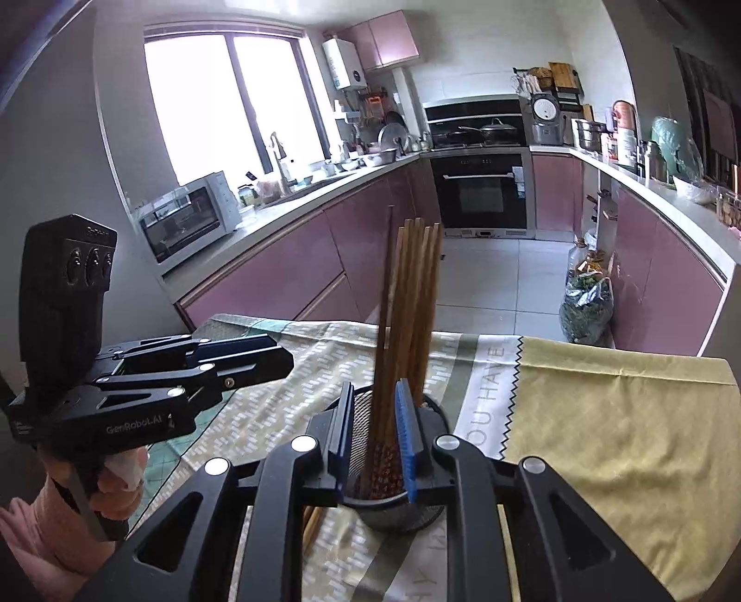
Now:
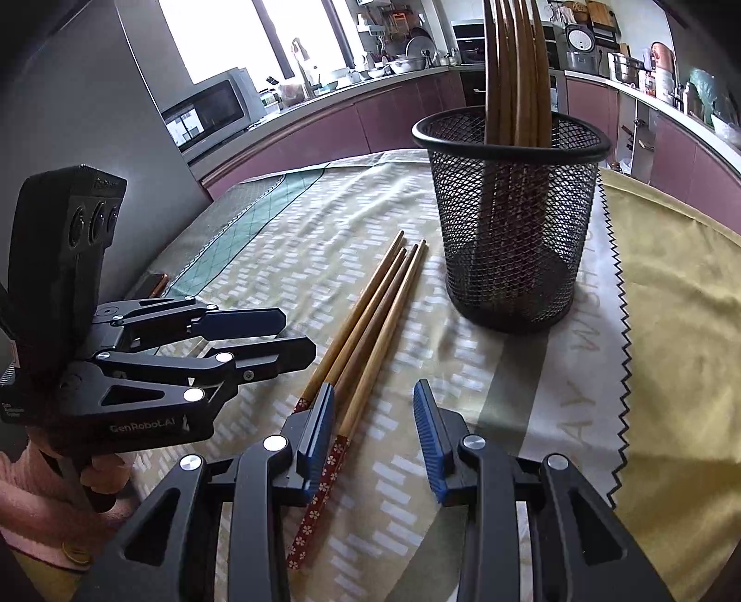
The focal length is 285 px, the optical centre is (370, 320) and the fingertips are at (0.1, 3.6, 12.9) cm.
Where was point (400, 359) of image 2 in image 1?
[318, 543]
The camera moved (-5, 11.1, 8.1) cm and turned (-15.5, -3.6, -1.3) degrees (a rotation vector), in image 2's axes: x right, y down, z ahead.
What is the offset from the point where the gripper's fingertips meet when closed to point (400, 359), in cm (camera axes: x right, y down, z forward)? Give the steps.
Same point in image 1: (318, 543)
Lens distortion: too large to triangulate
Estimated depth ≈ 14.6 cm
Right of the camera = (x − centre x) × depth / focal length = (400 − 370) × 14.6 / 285 = 1.5 cm
Down from the camera = (y − centre y) × depth / focal length = (359 − 320) × 14.6 / 285 = 2.0 cm
Offset = (right, down, depth) − fingertips = (1.5, 2.0, 14.6) − (0.1, 3.6, 12.9) = (1.4, -1.6, 1.7) cm
Is that point where the fingertips would close? no
